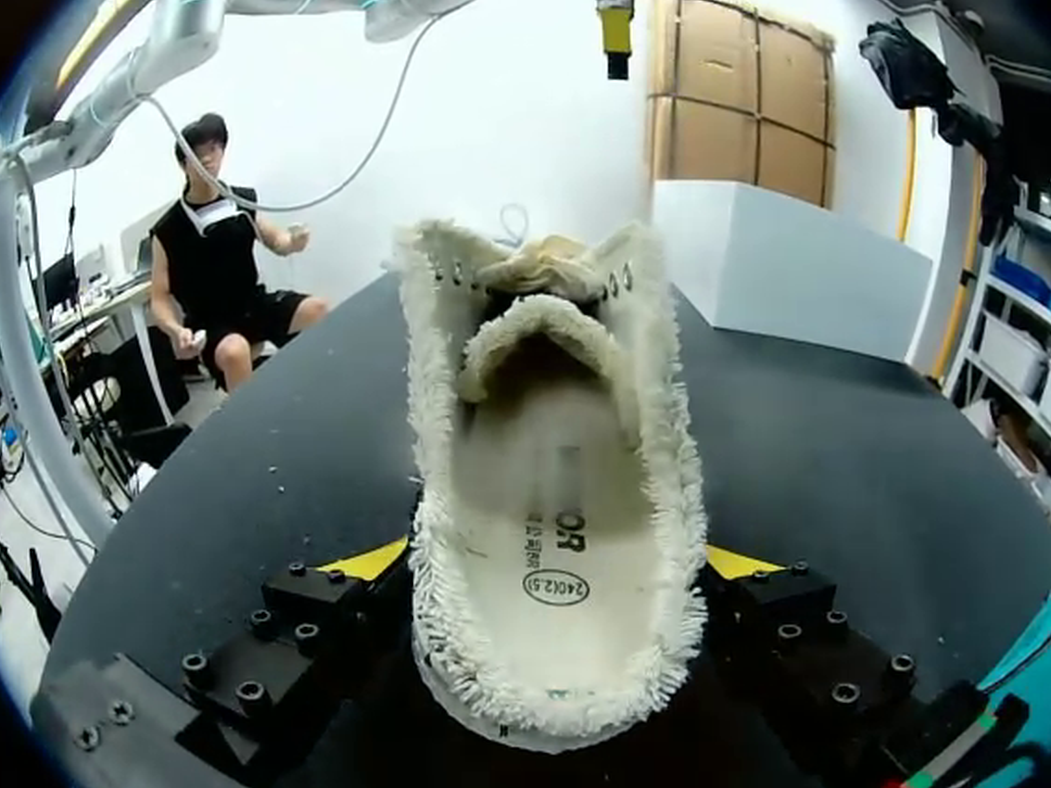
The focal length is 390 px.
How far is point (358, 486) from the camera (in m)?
0.15
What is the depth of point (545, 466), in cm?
13.4
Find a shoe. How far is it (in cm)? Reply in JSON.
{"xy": [560, 553], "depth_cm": 10.5}
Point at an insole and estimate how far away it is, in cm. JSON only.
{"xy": [553, 507], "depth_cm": 12.1}
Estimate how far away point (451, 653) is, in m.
0.06
